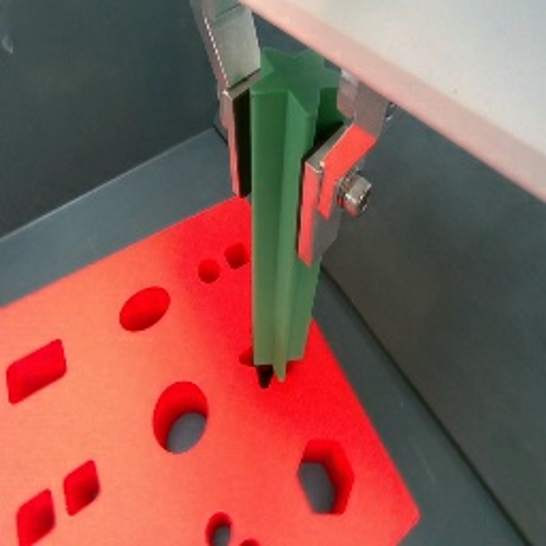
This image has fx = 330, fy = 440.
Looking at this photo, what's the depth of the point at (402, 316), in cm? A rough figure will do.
29 centimetres
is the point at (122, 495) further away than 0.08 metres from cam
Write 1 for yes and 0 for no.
1
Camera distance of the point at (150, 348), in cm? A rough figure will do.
23 centimetres
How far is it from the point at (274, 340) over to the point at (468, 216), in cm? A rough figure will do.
18 centimetres
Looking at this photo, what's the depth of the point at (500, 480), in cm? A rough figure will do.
24 centimetres
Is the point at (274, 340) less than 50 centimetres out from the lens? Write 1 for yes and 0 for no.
1
